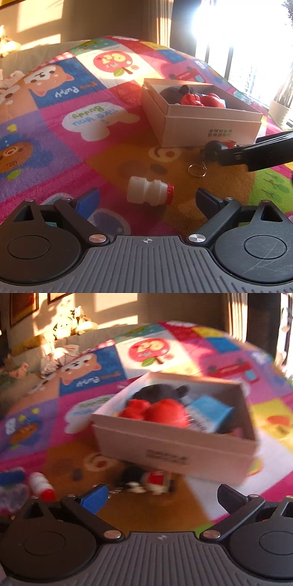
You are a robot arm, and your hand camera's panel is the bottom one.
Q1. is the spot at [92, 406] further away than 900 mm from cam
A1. no

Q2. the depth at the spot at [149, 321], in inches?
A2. 45.8 in

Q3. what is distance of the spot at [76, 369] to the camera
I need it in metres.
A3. 0.455 m

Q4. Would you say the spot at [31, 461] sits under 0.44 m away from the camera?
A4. yes

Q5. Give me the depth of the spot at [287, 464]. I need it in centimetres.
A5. 18.8 cm

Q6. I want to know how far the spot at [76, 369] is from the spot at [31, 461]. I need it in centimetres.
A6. 32.9 cm

